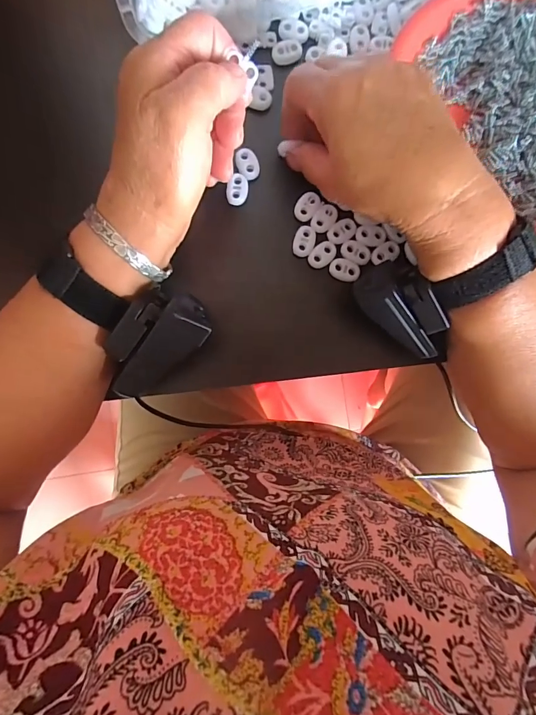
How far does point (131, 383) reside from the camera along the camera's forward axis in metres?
0.244

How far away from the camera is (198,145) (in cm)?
19.1

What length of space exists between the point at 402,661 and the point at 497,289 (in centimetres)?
19.2

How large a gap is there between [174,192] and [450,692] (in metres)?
0.250

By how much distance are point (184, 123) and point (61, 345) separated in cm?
13.0

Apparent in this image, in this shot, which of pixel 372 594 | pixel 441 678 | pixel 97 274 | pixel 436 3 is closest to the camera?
pixel 441 678

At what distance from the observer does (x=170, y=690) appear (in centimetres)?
14.9

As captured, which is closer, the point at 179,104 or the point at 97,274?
the point at 179,104

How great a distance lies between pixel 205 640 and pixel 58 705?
0.057 m

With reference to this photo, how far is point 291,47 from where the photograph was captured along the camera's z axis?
292 mm

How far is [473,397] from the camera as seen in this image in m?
0.281

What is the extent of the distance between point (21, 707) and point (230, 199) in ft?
0.942

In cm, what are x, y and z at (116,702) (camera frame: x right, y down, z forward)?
(-5.2, 11.8, 13.7)

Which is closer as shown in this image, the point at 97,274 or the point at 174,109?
the point at 174,109

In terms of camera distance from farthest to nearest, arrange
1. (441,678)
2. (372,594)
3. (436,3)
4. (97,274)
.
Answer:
(436,3), (97,274), (372,594), (441,678)

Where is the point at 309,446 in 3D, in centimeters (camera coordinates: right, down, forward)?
(3.6, 7.7, 34.5)

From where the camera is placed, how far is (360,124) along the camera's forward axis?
0.211 metres

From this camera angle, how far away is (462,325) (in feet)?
0.804

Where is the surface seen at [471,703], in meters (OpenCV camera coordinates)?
(0.079, 0.134, 0.155)

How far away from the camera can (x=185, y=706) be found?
5.70 inches

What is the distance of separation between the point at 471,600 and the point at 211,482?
0.504ft

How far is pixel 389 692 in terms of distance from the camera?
160 millimetres

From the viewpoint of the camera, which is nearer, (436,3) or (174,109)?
(174,109)
